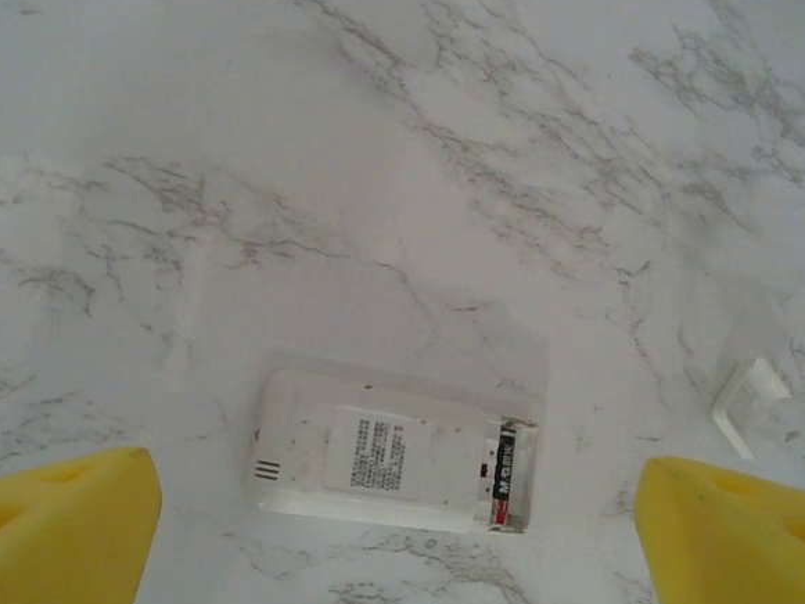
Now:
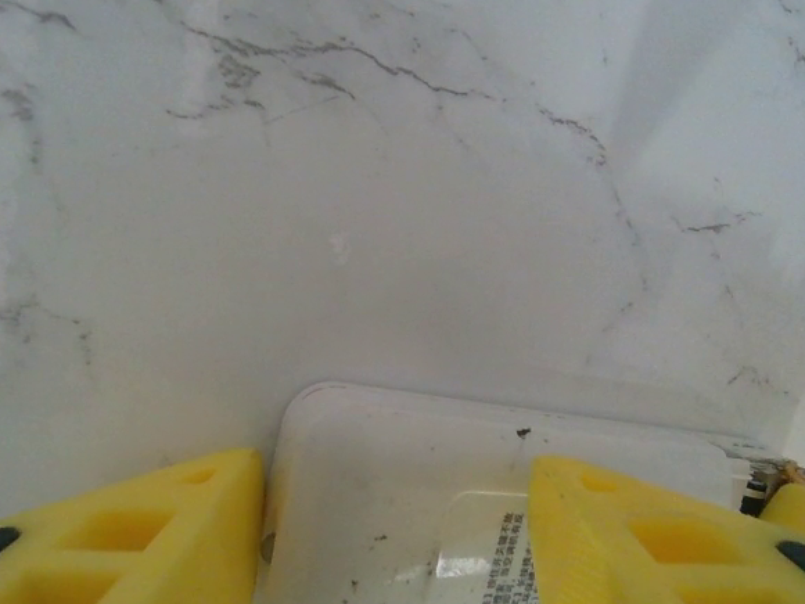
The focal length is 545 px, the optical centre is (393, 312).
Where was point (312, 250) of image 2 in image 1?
[277, 315]
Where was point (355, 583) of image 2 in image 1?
[294, 441]
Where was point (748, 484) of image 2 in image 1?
[503, 427]
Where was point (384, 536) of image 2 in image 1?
[305, 421]
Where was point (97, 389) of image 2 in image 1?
[192, 367]
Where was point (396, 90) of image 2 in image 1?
[310, 255]
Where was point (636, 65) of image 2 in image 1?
[416, 242]
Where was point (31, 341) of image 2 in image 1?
[170, 346]
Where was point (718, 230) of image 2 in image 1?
[473, 310]
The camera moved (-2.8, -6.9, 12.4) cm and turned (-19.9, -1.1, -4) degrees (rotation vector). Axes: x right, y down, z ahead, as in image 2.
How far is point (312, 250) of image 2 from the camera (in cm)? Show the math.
Match in image 1: (277, 315)
Lens distortion: small
With the camera's turn undone = (277, 315) rotated by (19.9, 1.1, 4) degrees = (288, 110)
Shift in y = 110 - 250 = -140 px
Pixels from centre = 110 - 312 = -202 px
Depth = (focal length * move down - pixels from centre * move ahead) / shift = (545 * (-6.9) - (-202) * 12.4) / (-140) = (-3760.5 - (-2504.8)) / (-140) = -1255.7 / (-140) = 9.0 cm
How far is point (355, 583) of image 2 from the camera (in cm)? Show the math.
Match in image 1: (294, 441)
Lens distortion: small
With the camera's turn undone = (294, 441) rotated by (19.9, 1.1, 4) degrees = (305, 242)
Shift in y = 242 - 583 = -341 px
Pixels from centre = 242 - 312 = -70 px
Depth = (focal length * move down - pixels from centre * move ahead) / shift = (545 * (-6.9) - (-70) * 12.4) / (-341) = (-3760.5 - (-868)) / (-341) = -2892.5 / (-341) = 8.5 cm
